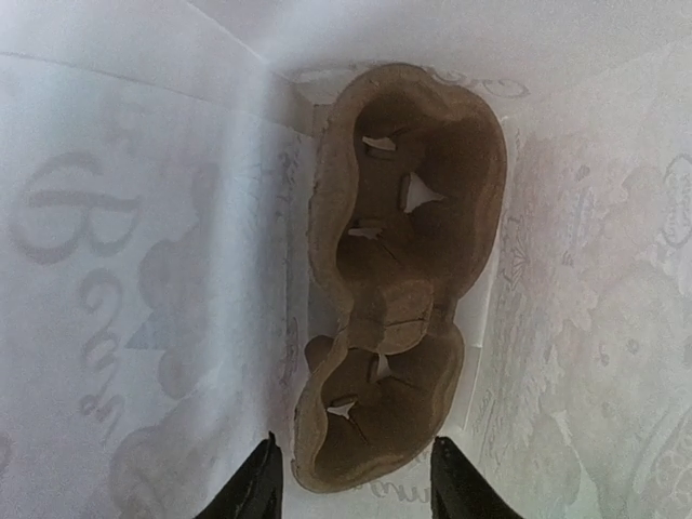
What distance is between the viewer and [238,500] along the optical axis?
2.46 inches

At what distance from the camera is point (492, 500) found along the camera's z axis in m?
0.060
